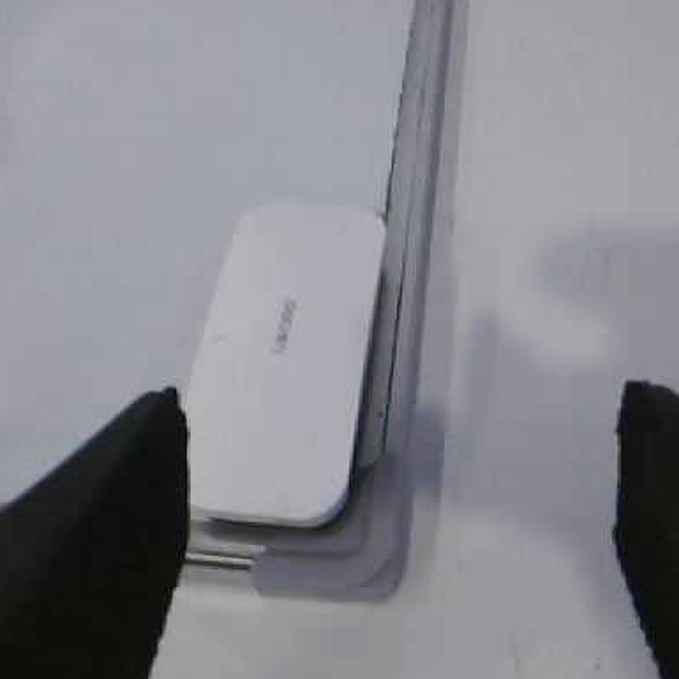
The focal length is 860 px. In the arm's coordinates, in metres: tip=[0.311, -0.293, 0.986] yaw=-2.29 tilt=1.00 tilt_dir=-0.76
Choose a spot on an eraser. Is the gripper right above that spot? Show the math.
Eraser: pixel (291, 367)
Going straight down, the gripper lands at: (356, 660)
Gap right in the image ~ -0.024 m
Gap up in the image ~ 0.089 m
Image right, in the arm's axes = (cos(yaw), sin(yaw)) = (cos(-2.29), sin(-2.29)) = (-0.659, -0.752)
Image up, in the arm's axes = (-sin(yaw), cos(yaw)) = (0.752, -0.659)
Move = gap right * image right + gap up * image up = -0.024 * (-0.659, -0.752) + 0.089 * (0.752, -0.659) = (0.083, -0.041) m
Target = tip + move = (0.311, -0.293) + (0.083, -0.041) = (0.394, -0.334) m
Distance to move = sqrt(0.083**2 + (-0.041)**2) = 0.093 m
Lined up (within 0.02 m)? 0.093 >= 0.02, so no
